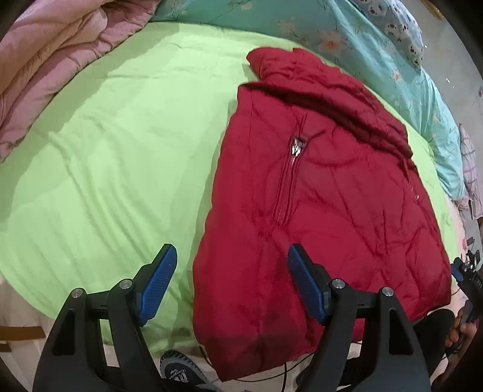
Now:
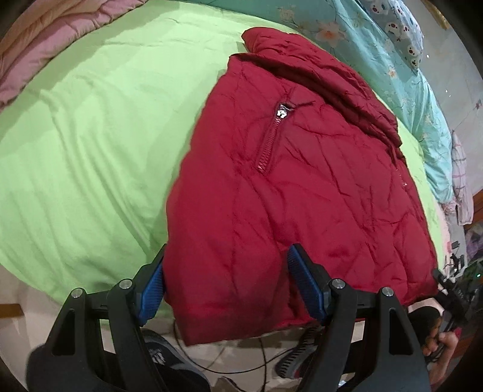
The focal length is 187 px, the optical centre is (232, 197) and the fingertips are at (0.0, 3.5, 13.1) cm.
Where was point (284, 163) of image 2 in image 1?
[301, 208]
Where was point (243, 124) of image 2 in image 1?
[260, 174]
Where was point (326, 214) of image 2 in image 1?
[341, 253]
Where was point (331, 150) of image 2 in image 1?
[345, 181]
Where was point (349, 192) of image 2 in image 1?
[363, 223]
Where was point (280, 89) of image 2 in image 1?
[292, 120]
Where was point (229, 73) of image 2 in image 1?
[240, 111]
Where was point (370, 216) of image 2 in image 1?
[383, 240]
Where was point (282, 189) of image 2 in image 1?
[300, 239]
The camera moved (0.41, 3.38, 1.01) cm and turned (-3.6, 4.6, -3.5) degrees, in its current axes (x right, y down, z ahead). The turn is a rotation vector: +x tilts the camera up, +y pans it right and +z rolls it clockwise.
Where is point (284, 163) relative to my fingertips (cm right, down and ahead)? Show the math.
Same point in image 1: (301, 208)
Lens distortion: small
With the camera's turn undone = (301, 208) rotated by (3.6, -4.6, 3.5) degrees = (284, 200)
Shift in y = 200 - 163 = 37 px
Pixels from centre = 200 - 197 = 3 px
Depth = (focal length * move down - pixels from centre * move ahead) / shift = (187 * 3.38 - 3 * 1.01) / 37 = (632.06 - 3.03) / 37 = 629.03 / 37 = 17.0 cm
Right of the camera ~ 4.9 cm
Down from the camera ~ -3.3 cm
Offset = (right, down, depth) - fingertips = (4.9, -3.3, 17.0) - (0.0, 3.5, 13.1) = (4.9, -6.8, 3.9) cm
Between the fingers? no
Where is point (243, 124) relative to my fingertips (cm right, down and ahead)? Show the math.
Same point in image 1: (260, 174)
Lens distortion: small
With the camera's turn undone = (260, 174) rotated by (3.6, -4.6, 3.5) degrees = (247, 164)
Shift in y = 164 - 124 = 40 px
Pixels from centre = 164 - 197 = -33 px
Depth = (focal length * move down - pixels from centre * move ahead) / shift = (187 * 3.38 - (-33) * 1.01) / 40 = (632.06 - (-33.33)) / 40 = 665.39 / 40 = 16.6 cm
Right of the camera ~ 1.0 cm
Down from the camera ~ -6.8 cm
Offset = (right, down, depth) - fingertips = (1.0, -6.8, 16.6) - (0.0, 3.5, 13.1) = (1.0, -10.3, 3.5) cm
Between the fingers? no
